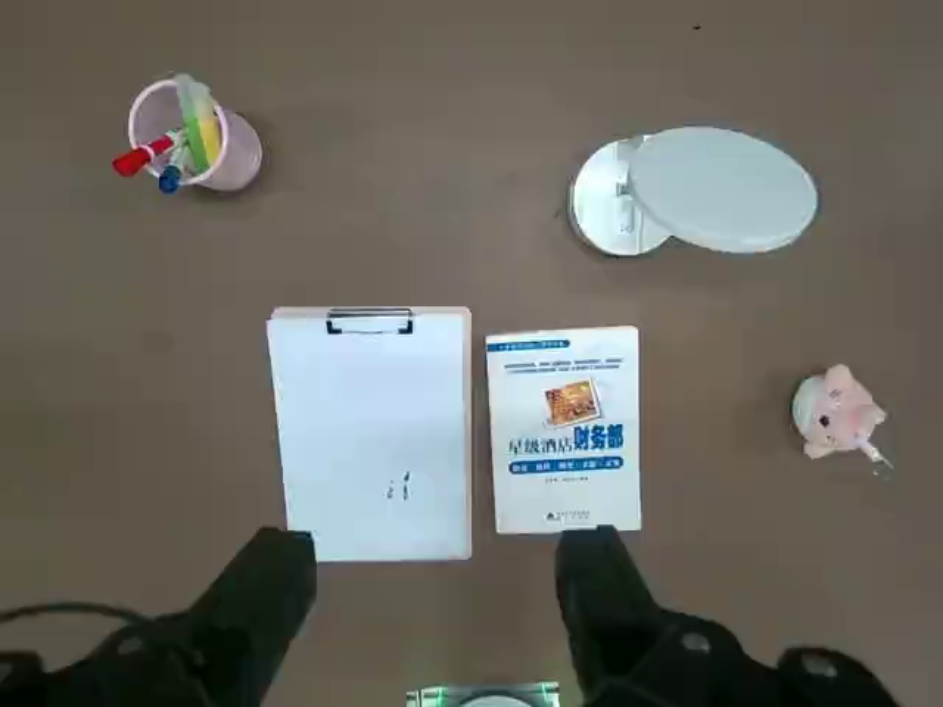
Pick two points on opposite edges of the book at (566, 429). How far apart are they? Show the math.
True size ~ 16.8 cm
Edge pixels: (490, 432), (638, 427)
Size in pixels = sqrt((638 - 490)**2 + (432 - 427)**2) = 148 px
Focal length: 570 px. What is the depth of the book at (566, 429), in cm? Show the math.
Distance = focal length * true size / size in pixels = 570 * 16.8 / 148 = 64.7 cm
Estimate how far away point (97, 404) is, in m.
0.653
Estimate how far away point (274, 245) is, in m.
0.622
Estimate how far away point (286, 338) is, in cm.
63.4
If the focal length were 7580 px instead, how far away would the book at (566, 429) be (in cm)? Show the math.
Distance = focal length * true size / size in pixels = 7580 * 16.8 / 148 = 860.4 cm
